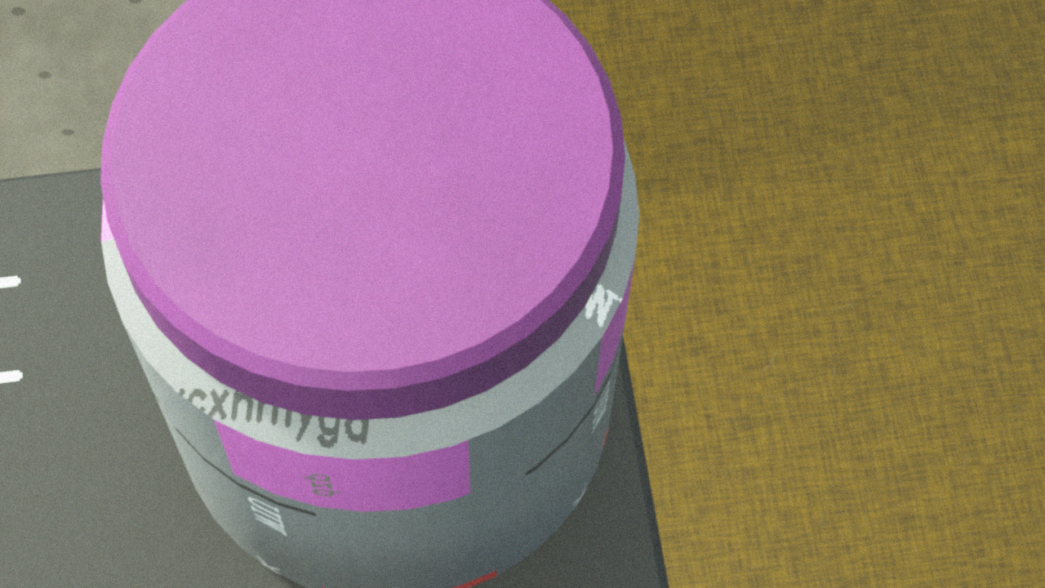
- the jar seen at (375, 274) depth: 25.5 centimetres
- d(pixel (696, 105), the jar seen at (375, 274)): 92.2 centimetres
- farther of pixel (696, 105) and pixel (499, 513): Pixel (696, 105)
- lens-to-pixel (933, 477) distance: 105.0 centimetres
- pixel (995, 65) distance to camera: 117.7 centimetres
